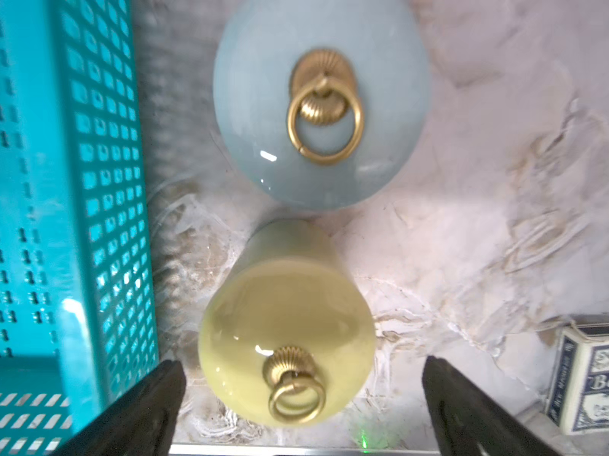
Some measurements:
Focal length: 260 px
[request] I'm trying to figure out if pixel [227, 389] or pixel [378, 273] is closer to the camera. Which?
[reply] Pixel [227, 389]
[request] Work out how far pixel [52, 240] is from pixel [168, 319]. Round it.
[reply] 0.13 meters
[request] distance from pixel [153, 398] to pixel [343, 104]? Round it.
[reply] 0.10 meters
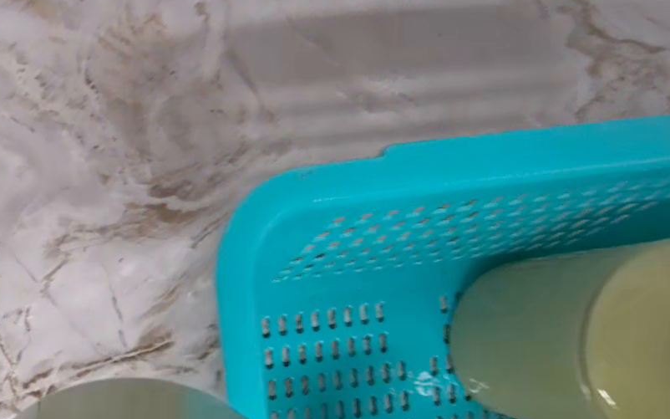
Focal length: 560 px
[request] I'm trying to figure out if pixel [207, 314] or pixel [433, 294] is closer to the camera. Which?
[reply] Pixel [207, 314]
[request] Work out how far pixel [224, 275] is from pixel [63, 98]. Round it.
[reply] 0.15 meters
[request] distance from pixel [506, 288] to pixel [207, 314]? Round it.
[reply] 0.14 meters
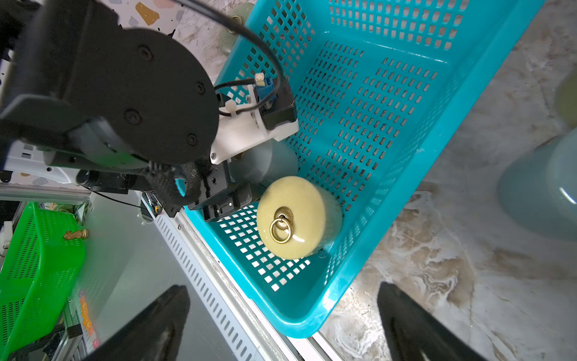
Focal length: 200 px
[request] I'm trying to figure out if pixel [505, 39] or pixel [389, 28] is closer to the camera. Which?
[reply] Pixel [505, 39]
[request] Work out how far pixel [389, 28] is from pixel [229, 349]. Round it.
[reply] 0.49 meters
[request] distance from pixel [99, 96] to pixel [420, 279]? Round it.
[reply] 0.30 meters
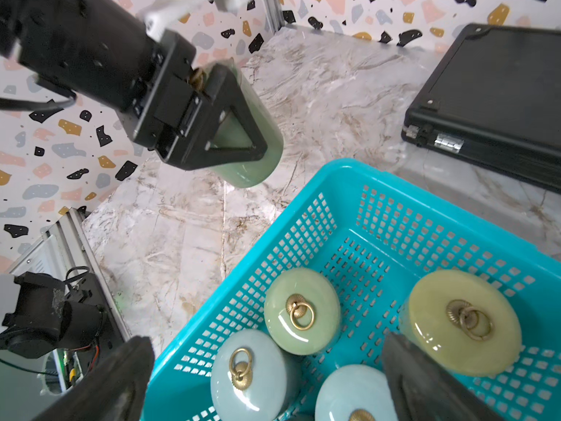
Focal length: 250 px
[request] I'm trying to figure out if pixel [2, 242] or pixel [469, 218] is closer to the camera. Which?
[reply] Pixel [469, 218]
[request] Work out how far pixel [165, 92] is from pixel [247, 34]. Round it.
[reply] 0.68 meters
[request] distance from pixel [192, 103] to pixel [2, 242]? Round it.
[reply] 0.69 meters
